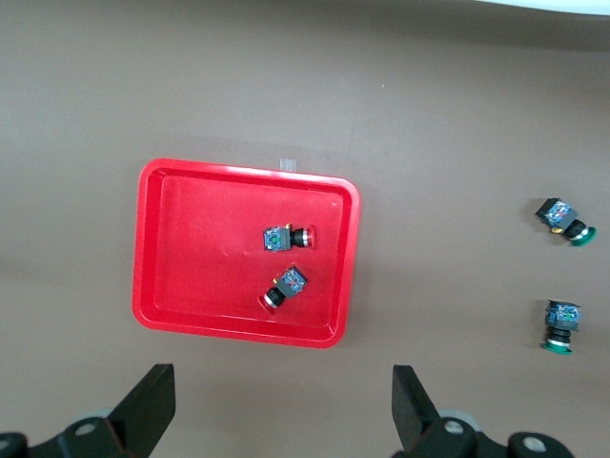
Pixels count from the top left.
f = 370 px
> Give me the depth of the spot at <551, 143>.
56.2 centimeters
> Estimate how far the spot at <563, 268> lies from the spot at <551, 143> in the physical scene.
19.8 centimeters
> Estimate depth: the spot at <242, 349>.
60.4 centimeters
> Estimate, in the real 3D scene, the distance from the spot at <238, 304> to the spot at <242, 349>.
7.6 centimeters
